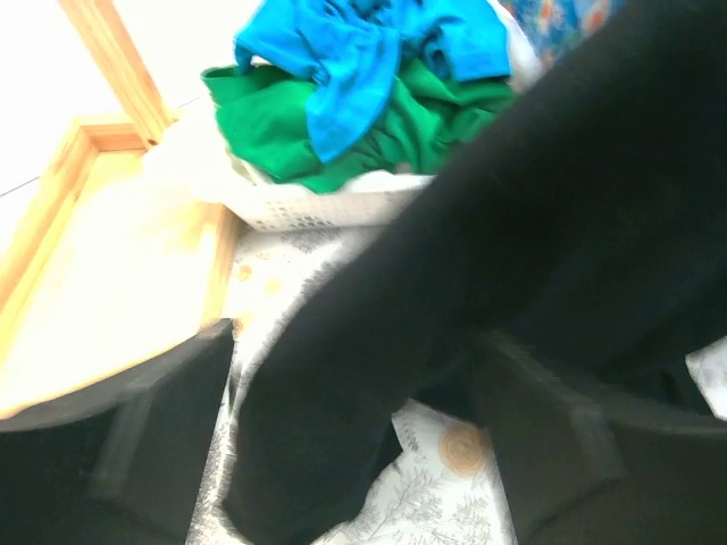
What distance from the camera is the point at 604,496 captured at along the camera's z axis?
70 millimetres

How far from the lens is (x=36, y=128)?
1.920 feet

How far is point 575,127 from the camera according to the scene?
0.372 ft

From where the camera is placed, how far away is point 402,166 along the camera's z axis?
1.321 feet

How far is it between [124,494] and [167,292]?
419 millimetres

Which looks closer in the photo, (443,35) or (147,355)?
(443,35)

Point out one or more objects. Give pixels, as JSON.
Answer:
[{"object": "black fabric", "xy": [545, 193]}]

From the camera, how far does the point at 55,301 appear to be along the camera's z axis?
47.8cm

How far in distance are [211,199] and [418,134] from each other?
191mm

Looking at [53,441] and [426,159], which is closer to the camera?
[53,441]

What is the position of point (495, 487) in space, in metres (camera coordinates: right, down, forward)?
(0.111, 0.166, 0.348)

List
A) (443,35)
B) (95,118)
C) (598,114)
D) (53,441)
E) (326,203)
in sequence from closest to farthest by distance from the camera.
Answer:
(53,441) < (598,114) < (443,35) < (326,203) < (95,118)

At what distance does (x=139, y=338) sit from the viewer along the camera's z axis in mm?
443

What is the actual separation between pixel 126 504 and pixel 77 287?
48.1 centimetres

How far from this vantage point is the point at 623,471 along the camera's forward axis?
0.213 ft

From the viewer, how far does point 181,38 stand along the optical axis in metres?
0.612

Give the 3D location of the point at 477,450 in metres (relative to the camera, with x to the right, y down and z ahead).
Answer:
(0.101, 0.142, 0.363)

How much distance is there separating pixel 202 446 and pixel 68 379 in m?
0.389
